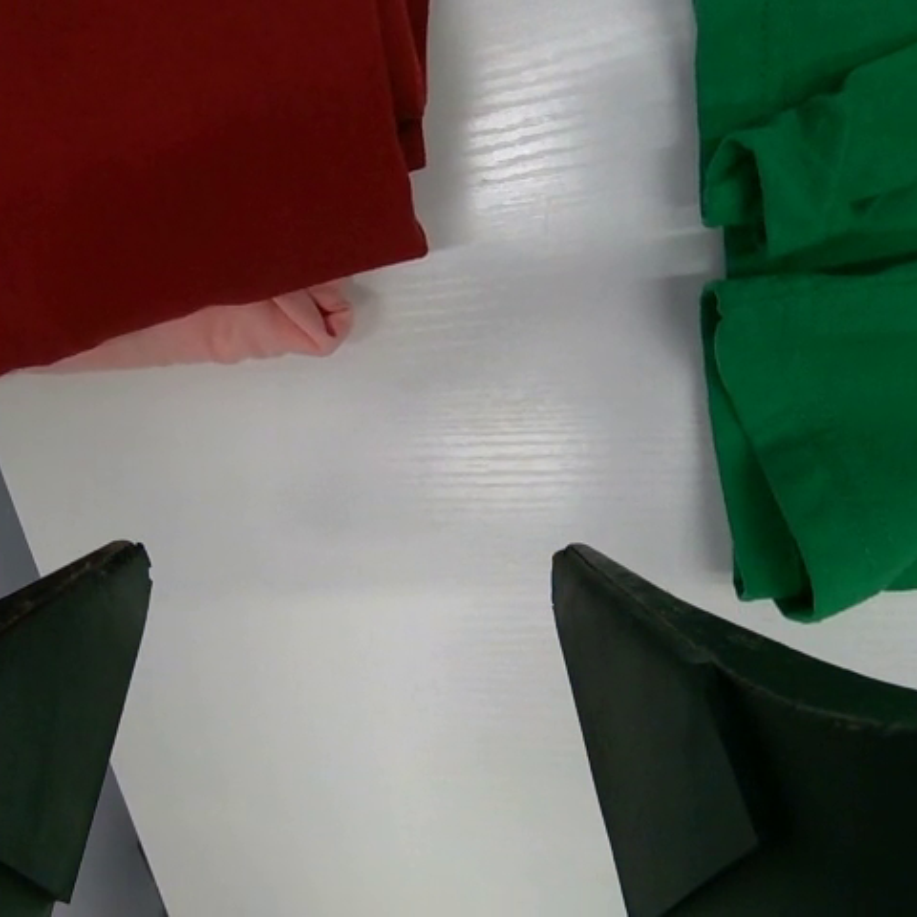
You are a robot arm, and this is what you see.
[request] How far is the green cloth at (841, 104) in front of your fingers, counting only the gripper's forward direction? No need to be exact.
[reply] 9 centimeters
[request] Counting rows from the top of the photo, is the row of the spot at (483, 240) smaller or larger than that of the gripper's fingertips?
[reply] smaller
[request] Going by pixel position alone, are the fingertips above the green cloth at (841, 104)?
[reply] no
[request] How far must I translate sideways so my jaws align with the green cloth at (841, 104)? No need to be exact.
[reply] 11 centimeters to the right
